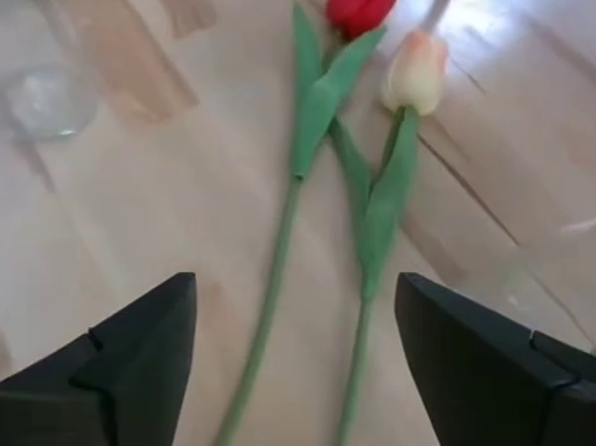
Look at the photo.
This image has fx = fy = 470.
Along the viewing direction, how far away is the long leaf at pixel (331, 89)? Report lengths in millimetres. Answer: ~241 millimetres
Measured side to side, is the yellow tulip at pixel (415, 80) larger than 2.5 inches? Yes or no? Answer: no
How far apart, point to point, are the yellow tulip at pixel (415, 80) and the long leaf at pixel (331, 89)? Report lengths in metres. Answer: ~0.042 metres
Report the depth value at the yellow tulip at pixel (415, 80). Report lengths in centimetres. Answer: ~23.4 centimetres
